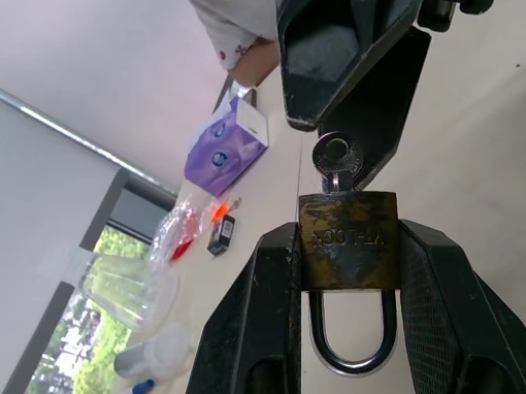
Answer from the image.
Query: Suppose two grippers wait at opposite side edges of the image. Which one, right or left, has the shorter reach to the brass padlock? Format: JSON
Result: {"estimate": "right"}
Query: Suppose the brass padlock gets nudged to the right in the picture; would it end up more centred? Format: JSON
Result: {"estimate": "no"}
